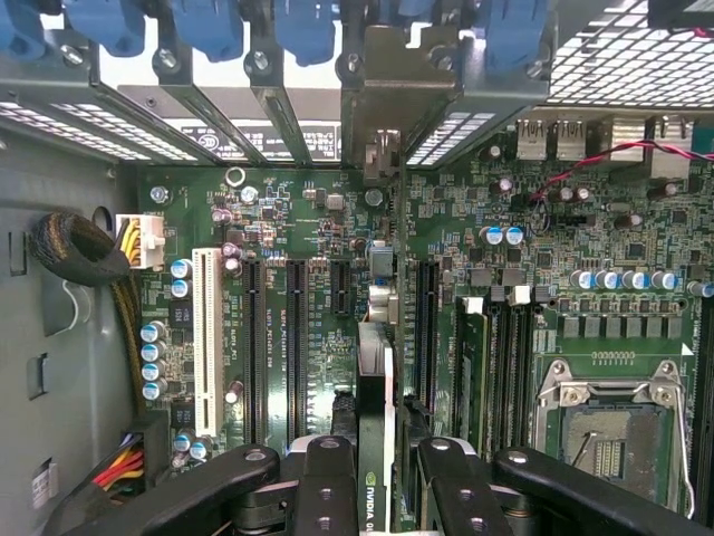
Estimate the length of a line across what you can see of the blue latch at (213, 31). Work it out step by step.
Real size ~ 1.3 cm
Opposite edges: (176, 31), (242, 31)
Size in the image = 242 - 176 = 66 px
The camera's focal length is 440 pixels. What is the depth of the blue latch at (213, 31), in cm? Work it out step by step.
Distance from the camera = focal length * real size / size in the image = 440 * 1.3 / 66 = 8.7 cm
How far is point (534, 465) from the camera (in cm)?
9.5
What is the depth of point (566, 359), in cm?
21.6
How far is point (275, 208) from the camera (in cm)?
20.7
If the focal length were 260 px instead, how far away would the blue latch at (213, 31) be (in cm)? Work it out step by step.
Distance from the camera = focal length * real size / size in the image = 260 * 1.3 / 66 = 5.1 cm
